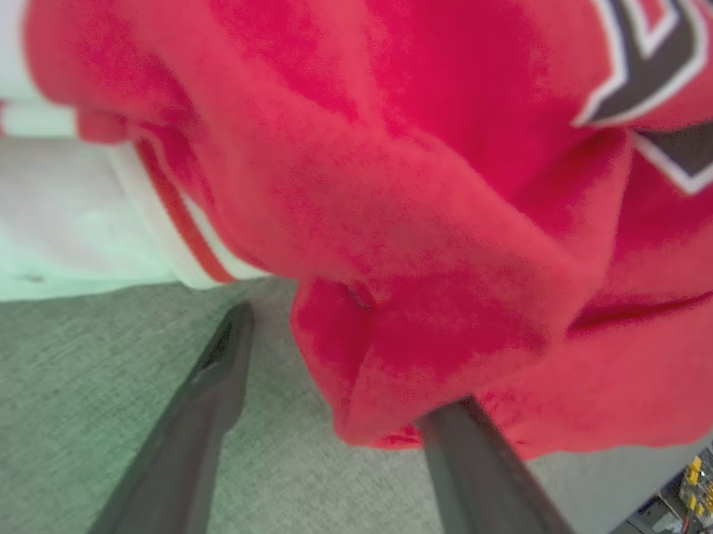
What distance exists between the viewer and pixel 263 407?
0.325 feet

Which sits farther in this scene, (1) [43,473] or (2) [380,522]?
(2) [380,522]

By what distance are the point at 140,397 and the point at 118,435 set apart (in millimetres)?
11

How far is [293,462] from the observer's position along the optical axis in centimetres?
10.5

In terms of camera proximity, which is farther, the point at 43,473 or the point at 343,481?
the point at 343,481

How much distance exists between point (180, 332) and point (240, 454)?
3.8cm

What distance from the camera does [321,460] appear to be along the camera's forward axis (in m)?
0.108

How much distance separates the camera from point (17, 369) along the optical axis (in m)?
0.079

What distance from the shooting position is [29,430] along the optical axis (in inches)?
3.20

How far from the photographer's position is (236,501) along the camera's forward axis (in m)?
0.101

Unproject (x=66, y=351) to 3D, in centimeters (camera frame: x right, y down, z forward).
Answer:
(-6.8, 2.0, 8.1)

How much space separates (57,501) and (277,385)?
6.2 cm

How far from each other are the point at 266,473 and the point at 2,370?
7.1 centimetres

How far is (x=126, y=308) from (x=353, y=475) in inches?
3.16

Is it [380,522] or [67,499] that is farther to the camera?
[380,522]

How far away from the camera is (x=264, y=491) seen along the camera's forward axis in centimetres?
10.4

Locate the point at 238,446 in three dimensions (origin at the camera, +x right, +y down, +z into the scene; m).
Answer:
(-0.032, 0.049, 0.099)

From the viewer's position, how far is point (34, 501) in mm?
84

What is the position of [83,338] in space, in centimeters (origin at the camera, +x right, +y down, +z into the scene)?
(-6.5, 1.7, 8.2)

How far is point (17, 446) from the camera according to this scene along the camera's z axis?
0.081 m
